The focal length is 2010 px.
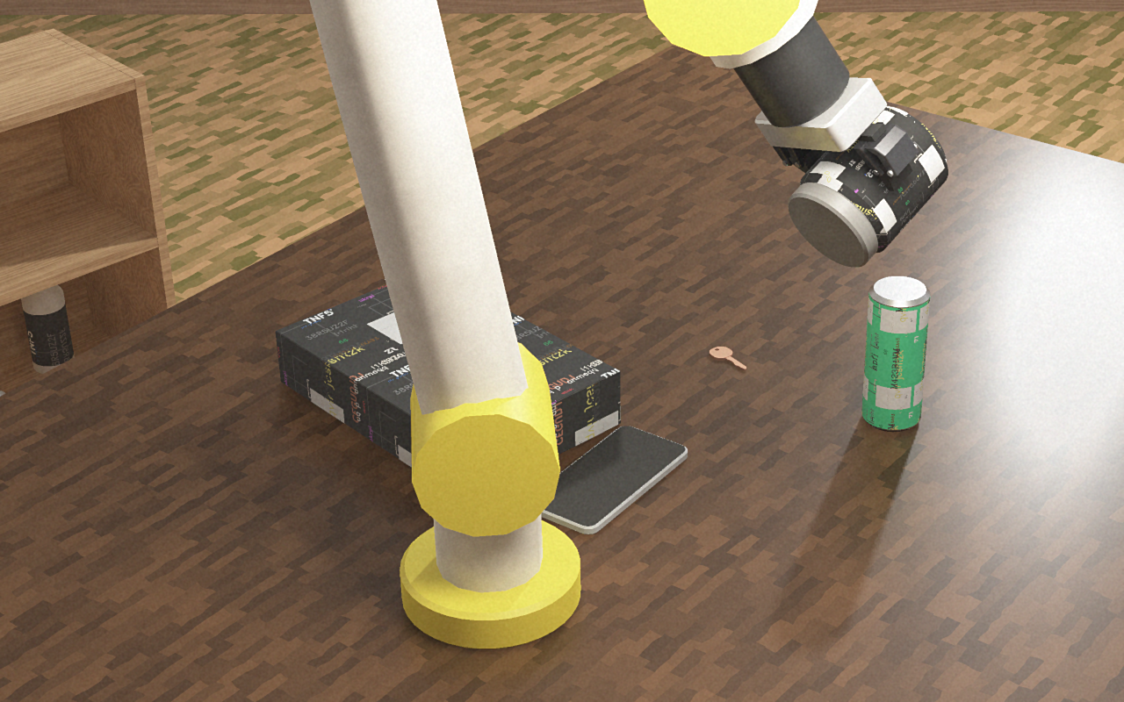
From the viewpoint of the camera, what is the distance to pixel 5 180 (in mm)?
3152

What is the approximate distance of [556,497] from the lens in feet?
5.607

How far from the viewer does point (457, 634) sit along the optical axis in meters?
1.541

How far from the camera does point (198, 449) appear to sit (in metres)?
1.804

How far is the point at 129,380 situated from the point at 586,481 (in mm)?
476

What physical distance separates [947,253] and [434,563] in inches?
30.02

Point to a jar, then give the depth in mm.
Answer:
[860,198], 1402 mm

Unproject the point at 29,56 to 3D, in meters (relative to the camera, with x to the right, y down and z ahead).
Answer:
(-0.798, -0.441, 3.014)

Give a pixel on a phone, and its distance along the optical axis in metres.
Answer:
(611, 478), 1.732 metres

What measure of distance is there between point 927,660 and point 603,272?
678mm

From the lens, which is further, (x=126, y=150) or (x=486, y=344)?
(x=126, y=150)

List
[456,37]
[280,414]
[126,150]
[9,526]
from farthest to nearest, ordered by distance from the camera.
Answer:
[456,37]
[126,150]
[280,414]
[9,526]

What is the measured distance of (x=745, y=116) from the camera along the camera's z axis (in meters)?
2.411

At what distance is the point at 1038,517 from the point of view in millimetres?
1681

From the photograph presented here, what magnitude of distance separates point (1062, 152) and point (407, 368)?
900 mm

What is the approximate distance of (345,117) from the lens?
1.369 m

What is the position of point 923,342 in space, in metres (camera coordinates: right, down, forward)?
(0.316, -0.007, 1.760)

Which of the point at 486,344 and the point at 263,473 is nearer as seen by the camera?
the point at 486,344

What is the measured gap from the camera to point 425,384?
146.8 cm
